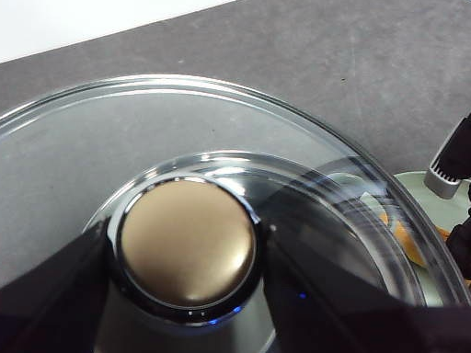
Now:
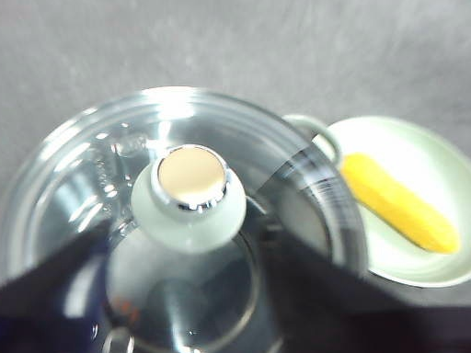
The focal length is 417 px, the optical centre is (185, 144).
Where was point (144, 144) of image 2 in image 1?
hidden
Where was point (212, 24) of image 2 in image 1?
[257, 79]
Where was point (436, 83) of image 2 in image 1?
out of view
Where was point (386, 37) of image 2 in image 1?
[434, 88]
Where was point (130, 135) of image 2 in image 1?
hidden
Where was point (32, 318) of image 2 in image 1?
on the gripper
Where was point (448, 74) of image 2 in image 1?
out of view
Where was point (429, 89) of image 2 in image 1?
out of view
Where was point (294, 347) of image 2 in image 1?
on the gripper
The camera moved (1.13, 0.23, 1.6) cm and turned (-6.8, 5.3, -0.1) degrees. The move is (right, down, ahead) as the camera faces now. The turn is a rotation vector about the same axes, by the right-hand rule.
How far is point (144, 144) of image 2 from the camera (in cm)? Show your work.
Same point in image 1: hidden, so can't triangulate
Depth by eye ≈ 35.6 cm
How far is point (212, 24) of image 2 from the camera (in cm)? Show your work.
Same point in image 1: (257, 79)
Lens distortion: small
Corrected for the turn = (257, 79) rotated by (6.8, -5.3, 0.1) degrees = (219, 28)
Disparity in x = 219 - 212 = 7 px, too small to triangulate
Depth by eye ≈ 63.5 cm
